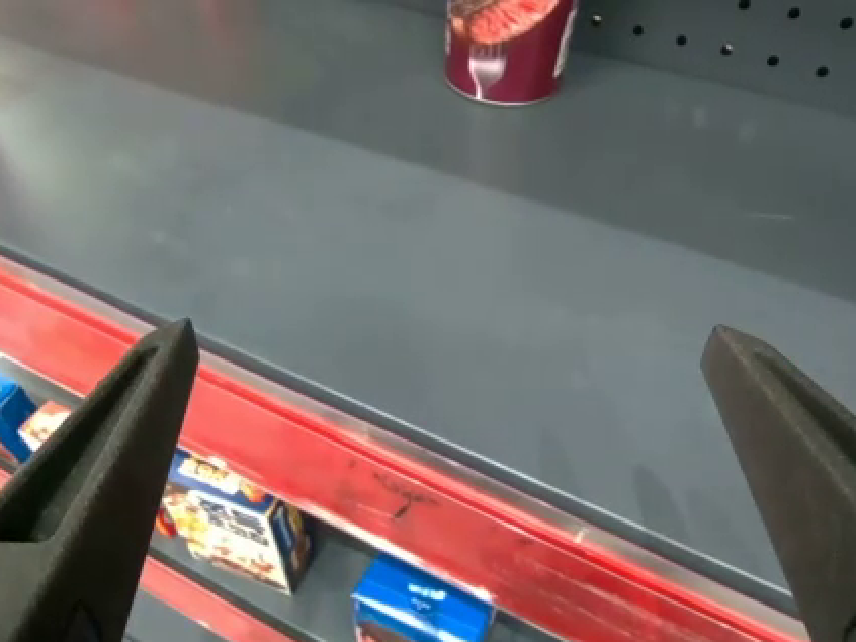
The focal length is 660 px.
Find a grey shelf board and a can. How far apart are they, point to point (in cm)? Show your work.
Grey shelf board: pixel (476, 262), depth ~ 30.7 cm
Can: pixel (506, 33), depth ~ 35.7 cm
Difference across the image ~ 13.3 cm
Depth difference = 35.7 - 30.7 = 5.0 cm
Straight-line distance = sqrt(difference across the image**2 + depth difference**2) = sqrt(13.3**2 + 5.0**2) = 14.2 cm
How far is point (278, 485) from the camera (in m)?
0.276
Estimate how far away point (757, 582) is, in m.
0.218
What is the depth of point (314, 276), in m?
0.298
